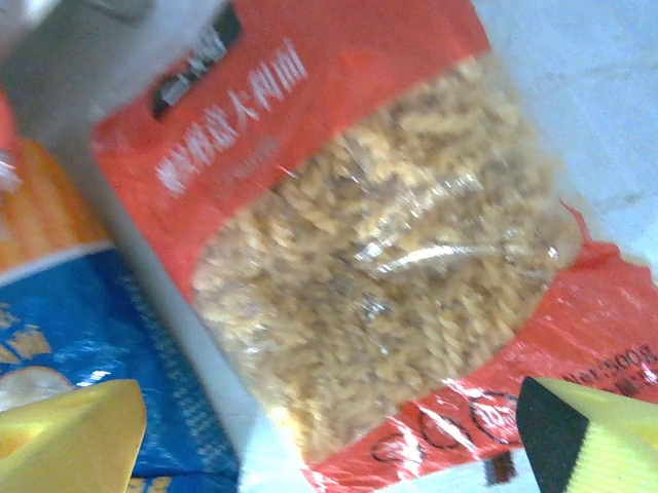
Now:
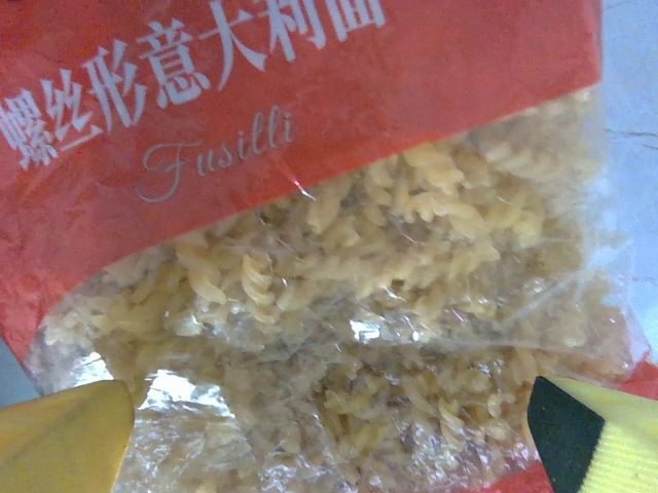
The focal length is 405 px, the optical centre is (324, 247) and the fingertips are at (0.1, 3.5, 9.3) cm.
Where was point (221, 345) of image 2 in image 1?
[275, 279]
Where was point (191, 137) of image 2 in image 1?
[234, 162]
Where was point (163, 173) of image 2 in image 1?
[225, 183]
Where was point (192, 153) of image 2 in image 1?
[236, 170]
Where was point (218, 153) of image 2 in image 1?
[246, 167]
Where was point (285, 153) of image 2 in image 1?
[276, 157]
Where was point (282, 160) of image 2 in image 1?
[275, 161]
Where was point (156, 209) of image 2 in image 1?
[224, 203]
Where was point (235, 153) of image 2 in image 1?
[254, 164]
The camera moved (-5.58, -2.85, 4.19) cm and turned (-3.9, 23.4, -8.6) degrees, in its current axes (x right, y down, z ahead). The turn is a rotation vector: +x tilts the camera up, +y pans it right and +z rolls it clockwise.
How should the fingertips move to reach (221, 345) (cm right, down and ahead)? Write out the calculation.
In image 1: (275, 279)
Lens distortion: small
With the camera's turn undone = (275, 279) rotated by (3.9, -23.4, 8.6) degrees = (85, 231)
Shift in x = 85 - 221 = -136 px
Pixels from centre = 85 - 324 = -239 px
Depth = (focal length * move right - pixels from centre * move ahead) / shift = (405 * (-5.58) - (-239) * 4.19) / (-136) = (-2259.9 - (-1001.41)) / (-136) = -1258.49 / (-136) = 9.3 cm
Right of the camera = (x - centre x) * depth / focal length = (221 - 324) * 9.3 / 405 = -2.4 cm
Down from the camera = (y - centre y) * depth / focal length = (345 - 247) * 9.3 / 405 = 2.3 cm
Offset = (right, down, depth) - fingertips = (-2.4, 2.3, 9.3) - (0.1, 3.5, 9.3) = (-2.5, -1.2, 0.0) cm
Would the fingertips close on that exact spot? maybe
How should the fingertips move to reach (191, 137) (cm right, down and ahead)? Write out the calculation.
In image 1: (234, 162)
Lens distortion: small
With the camera's turn undone = (234, 162) rotated by (3.9, -23.4, 8.6) degrees = (48, 83)
Shift in x = 48 - 191 = -143 px
Pixels from centre = 48 - 324 = -276 px
Depth = (focal length * move right - pixels from centre * move ahead) / shift = (405 * (-5.58) - (-276) * 4.19) / (-143) = (-2259.9 - (-1156.44)) / (-143) = -1103.46 / (-143) = 7.7 cm
Right of the camera = (x - centre x) * depth / focal length = (191 - 324) * 7.7 / 405 = -2.5 cm
Down from the camera = (y - centre y) * depth / focal length = (137 - 247) * 7.7 / 405 = -2.1 cm
Offset = (right, down, depth) - fingertips = (-2.5, -2.1, 7.7) - (0.1, 3.5, 9.3) = (-2.6, -5.6, -1.6) cm
Would the fingertips close on that exact spot? no
